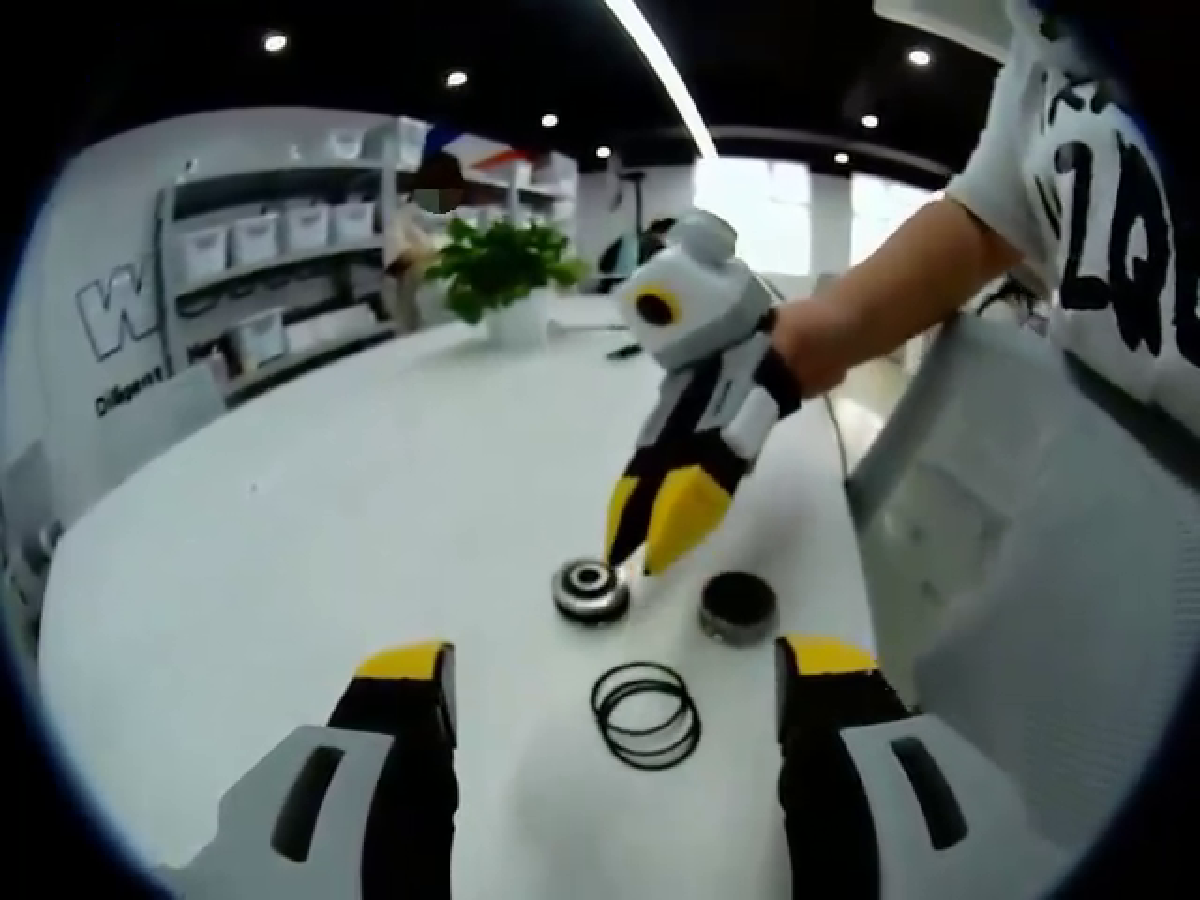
the small round metal wheel at pixel (589,591) distance to camera (inches): 8
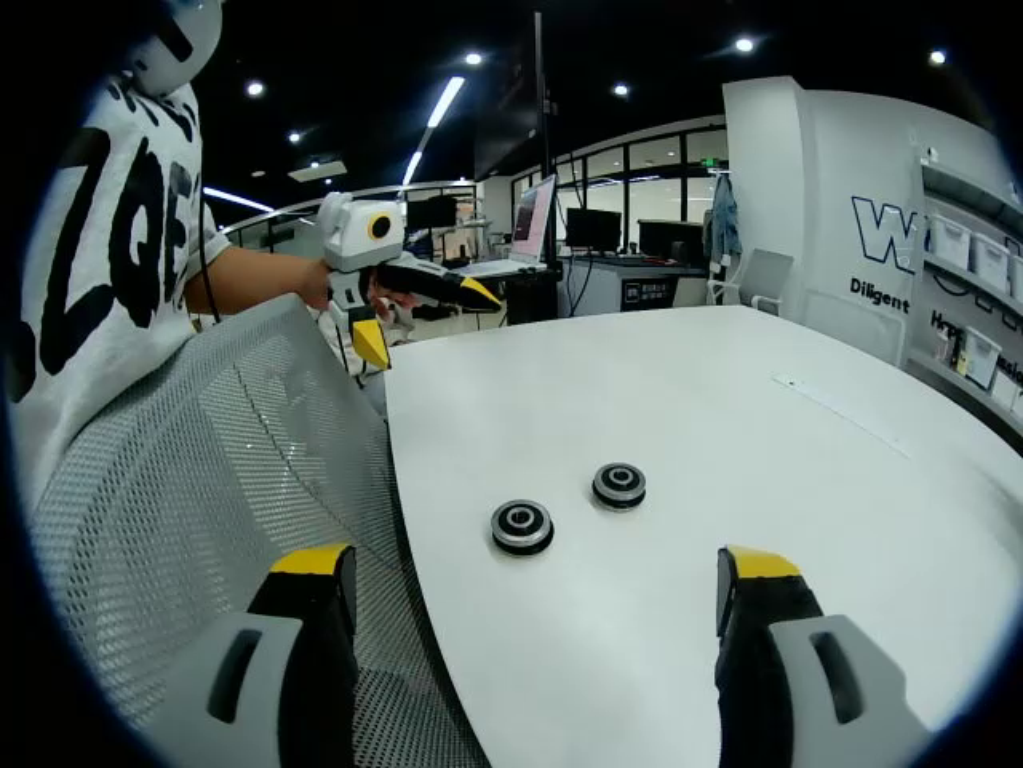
the small round metal wheel at pixel (520,524) distance to camera (inches): 9
